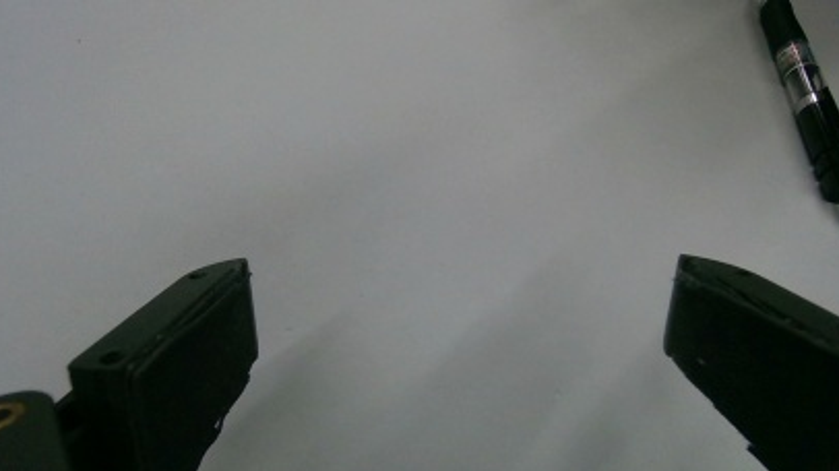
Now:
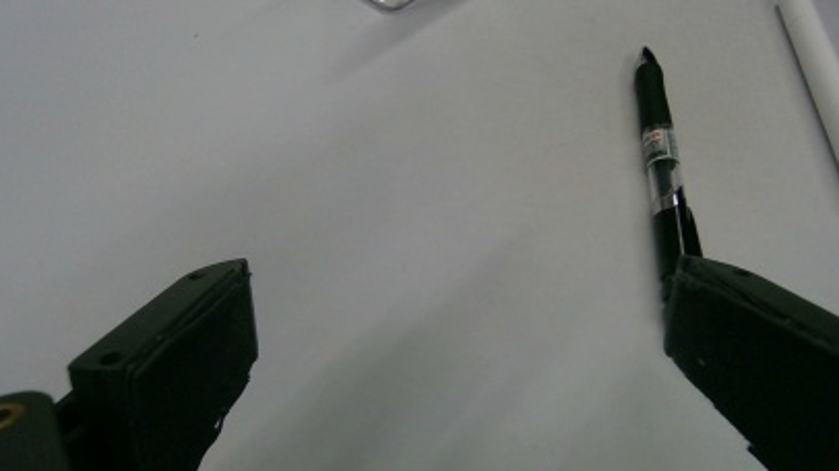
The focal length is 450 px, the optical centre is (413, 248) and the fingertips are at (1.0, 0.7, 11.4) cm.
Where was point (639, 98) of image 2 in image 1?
[766, 30]
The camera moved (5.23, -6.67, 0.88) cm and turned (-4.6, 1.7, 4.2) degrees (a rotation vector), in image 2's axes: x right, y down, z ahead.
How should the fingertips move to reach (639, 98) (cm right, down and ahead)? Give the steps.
Same point in image 1: (766, 30)
Lens distortion: small
With the camera's turn undone = (766, 30) rotated by (4.6, -1.7, -4.2) degrees = (742, -37)
Parallax in y = -37 - 98 = -135 px
Pixels from centre = -37 - 248 = -285 px
Depth = (focal length * move down - pixels from centre * move ahead) / parallax = (450 * (-6.67) - (-285) * 0.88) / (-135) = (-3001.5 - (-250.8)) / (-135) = -2750.7 / (-135) = 20.4 cm
Right of the camera = (x - centre x) * depth / focal length = (639 - 413) * 20.4 / 450 = 10.2 cm
Down from the camera = (y - centre y) * depth / focal length = (98 - 248) * 20.4 / 450 = -6.8 cm
Offset = (right, down, depth) - fingertips = (10.2, -6.8, 20.4) - (1.0, 0.7, 11.4) = (9.2, -7.5, 9.0) cm
Would closing now pinch that exact spot? no
